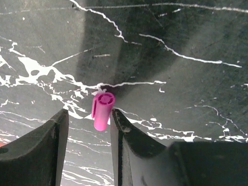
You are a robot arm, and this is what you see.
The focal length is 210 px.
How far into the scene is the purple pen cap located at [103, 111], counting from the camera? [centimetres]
14.4

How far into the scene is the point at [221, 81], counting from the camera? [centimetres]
12.2

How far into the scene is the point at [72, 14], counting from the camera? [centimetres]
10.0

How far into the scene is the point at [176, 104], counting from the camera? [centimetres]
14.4

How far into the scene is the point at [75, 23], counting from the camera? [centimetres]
10.4

